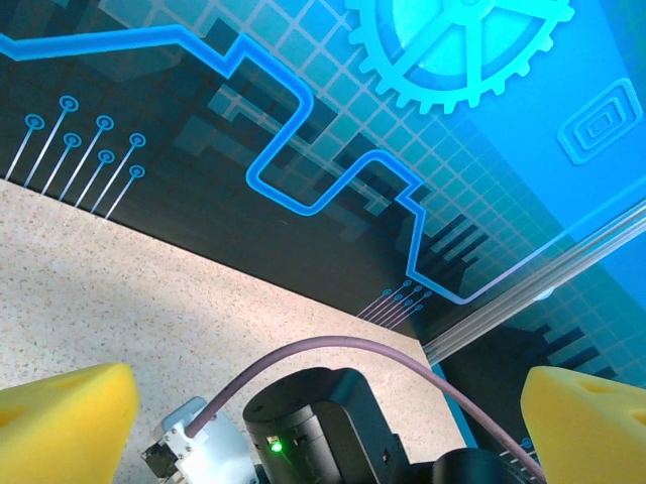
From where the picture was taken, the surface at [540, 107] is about 22 inches away.
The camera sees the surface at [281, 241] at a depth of 24 inches.
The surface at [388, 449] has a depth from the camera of 9 inches.
